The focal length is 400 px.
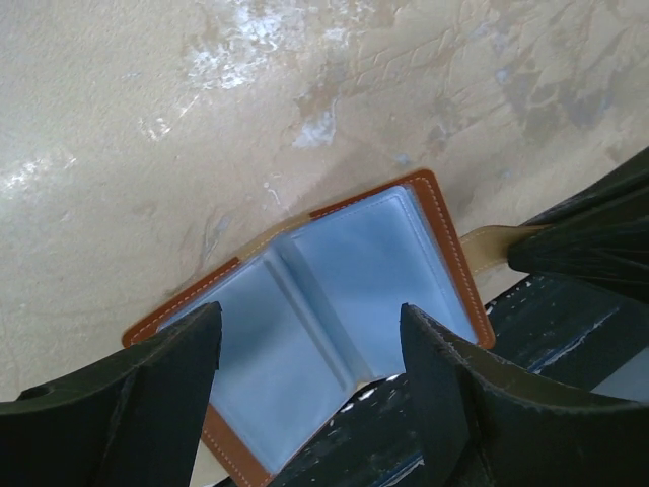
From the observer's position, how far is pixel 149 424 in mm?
87

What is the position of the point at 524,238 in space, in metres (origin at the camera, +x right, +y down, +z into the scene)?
(0.085, -0.003, 0.173)

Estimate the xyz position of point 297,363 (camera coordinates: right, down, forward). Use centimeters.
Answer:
(-1.5, 5.4, 18.1)

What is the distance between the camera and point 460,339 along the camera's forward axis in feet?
0.347

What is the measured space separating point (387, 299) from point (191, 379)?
0.099m

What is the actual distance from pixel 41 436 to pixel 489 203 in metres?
0.227

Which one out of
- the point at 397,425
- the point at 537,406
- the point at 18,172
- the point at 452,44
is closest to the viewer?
the point at 537,406

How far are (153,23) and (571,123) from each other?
23.5 cm

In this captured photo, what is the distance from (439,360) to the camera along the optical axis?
96 mm

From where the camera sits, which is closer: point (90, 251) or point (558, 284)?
point (90, 251)

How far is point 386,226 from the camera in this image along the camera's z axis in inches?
6.71

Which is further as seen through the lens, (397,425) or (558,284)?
(558,284)

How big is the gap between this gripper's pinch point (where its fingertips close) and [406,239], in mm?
55

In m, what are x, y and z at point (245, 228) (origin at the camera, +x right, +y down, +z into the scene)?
(-0.040, -0.008, 0.185)

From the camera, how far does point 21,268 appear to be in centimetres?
15.7

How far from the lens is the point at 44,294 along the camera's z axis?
16.2 cm

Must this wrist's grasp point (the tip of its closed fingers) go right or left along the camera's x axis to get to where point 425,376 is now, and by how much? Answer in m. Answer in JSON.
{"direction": "right", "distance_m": 0.034}

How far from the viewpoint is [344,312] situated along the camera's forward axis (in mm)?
187

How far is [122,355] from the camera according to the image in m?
0.093

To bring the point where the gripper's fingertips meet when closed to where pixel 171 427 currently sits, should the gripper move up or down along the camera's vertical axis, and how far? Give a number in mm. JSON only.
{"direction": "down", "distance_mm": 22}

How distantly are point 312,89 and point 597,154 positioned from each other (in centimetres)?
19.6

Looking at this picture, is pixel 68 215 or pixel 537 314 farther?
pixel 537 314

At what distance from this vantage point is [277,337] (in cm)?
17.6

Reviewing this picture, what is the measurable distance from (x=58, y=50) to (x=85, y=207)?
0.059 metres

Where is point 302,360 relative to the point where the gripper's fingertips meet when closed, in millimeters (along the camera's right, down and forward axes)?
(-5, 28, 35)

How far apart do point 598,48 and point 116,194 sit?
0.914 ft

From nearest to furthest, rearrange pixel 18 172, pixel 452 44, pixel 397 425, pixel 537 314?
pixel 18 172
pixel 452 44
pixel 397 425
pixel 537 314
